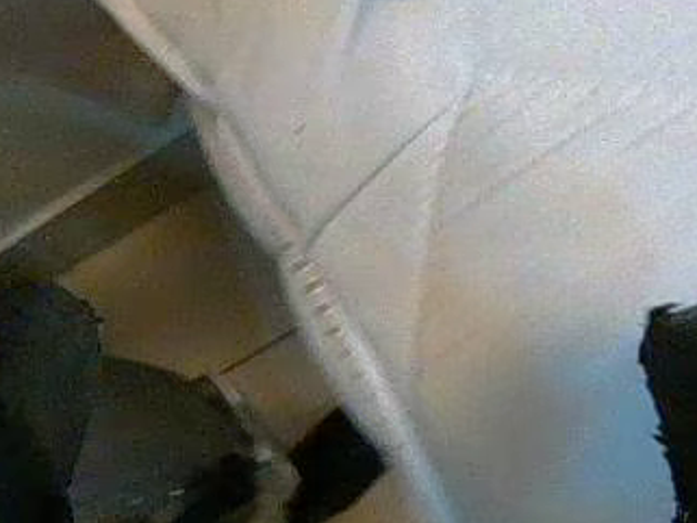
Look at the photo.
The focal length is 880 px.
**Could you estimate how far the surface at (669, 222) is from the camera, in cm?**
13.5 cm

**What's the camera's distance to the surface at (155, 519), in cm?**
40.6 cm

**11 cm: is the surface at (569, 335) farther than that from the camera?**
yes

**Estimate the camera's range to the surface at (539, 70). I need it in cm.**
14.9 cm

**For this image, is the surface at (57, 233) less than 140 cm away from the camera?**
yes

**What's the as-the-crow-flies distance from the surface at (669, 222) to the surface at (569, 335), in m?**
0.023 m

